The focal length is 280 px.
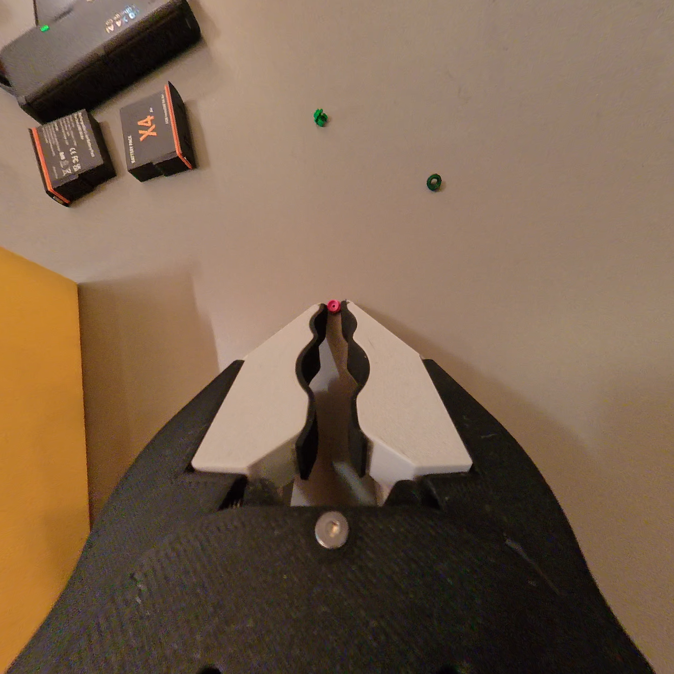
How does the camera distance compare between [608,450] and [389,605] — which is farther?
[608,450]

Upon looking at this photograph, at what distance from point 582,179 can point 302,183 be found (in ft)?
0.502

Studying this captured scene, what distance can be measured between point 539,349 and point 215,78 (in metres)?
0.264

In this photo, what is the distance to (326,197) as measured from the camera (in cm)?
16.7

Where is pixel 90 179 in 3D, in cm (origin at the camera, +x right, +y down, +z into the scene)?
(-16.1, -10.3, 18.5)

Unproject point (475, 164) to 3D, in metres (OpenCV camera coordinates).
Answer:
(0.078, -0.097, 0.159)

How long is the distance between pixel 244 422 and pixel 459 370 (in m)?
0.108

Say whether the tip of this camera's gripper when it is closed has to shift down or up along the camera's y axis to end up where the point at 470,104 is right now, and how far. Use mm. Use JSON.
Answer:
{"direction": "up", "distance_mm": 122}

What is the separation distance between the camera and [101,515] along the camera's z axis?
2.20 inches

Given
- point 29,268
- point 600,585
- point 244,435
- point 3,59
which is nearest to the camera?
point 244,435

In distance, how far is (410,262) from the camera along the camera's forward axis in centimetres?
15.4

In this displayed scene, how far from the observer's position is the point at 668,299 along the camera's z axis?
134mm

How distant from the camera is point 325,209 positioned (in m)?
0.166

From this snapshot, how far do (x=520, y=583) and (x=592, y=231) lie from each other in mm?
170

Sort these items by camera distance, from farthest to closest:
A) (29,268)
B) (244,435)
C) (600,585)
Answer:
(29,268)
(600,585)
(244,435)

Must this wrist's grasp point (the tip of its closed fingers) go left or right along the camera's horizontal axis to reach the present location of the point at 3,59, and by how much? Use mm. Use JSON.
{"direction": "left", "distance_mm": 226}

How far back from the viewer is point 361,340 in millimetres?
106

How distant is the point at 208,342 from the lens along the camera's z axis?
160mm

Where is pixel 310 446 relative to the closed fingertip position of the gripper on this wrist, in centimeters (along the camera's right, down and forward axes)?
(-0.7, 4.4, -7.7)

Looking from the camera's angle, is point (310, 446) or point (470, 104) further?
point (470, 104)

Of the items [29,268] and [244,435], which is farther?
[29,268]

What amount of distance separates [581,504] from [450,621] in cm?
12.7

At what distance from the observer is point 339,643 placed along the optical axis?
1.52 inches

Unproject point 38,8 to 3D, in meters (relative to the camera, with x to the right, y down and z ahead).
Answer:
(-0.243, -0.268, 0.230)

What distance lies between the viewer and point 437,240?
6.06 inches

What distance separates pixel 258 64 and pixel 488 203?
0.180 metres

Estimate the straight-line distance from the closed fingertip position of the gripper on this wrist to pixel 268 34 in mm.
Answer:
205
